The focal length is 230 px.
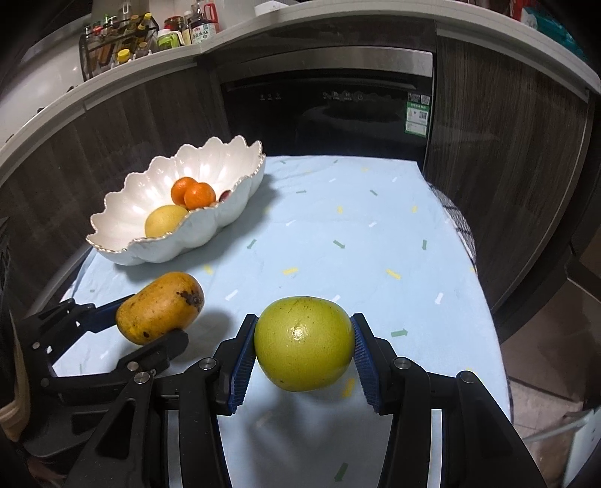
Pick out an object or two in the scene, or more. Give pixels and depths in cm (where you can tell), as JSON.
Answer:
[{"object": "dark built-in oven", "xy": [329, 109], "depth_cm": 42.6}, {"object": "round green fruit", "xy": [304, 344], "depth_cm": 8.7}, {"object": "counter", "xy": [112, 75]}, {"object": "table", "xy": [375, 232], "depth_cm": 24.8}, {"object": "mango", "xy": [159, 308], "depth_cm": 12.3}, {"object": "checked cloth", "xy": [459, 224], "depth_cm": 24.4}]

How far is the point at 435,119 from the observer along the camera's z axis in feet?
1.032

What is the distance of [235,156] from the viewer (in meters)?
0.342

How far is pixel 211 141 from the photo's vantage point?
1.171 feet

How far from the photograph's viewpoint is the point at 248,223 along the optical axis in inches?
11.18

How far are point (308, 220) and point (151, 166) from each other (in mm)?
324

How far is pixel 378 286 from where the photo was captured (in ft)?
0.654

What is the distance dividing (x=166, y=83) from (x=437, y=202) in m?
0.711

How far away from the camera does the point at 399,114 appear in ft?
1.149

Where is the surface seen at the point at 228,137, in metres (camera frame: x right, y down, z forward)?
(-0.245, -0.402, 0.662)

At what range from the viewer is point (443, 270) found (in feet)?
0.645

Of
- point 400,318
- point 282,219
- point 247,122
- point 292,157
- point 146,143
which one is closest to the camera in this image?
point 400,318

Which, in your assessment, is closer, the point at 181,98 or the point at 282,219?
the point at 282,219

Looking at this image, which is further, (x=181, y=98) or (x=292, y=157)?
(x=181, y=98)

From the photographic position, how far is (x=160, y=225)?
219mm

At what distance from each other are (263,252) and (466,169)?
40.2cm

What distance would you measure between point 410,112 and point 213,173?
0.378 metres

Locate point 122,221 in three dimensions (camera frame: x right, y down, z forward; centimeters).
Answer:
(-29.2, -6.2, 28.7)
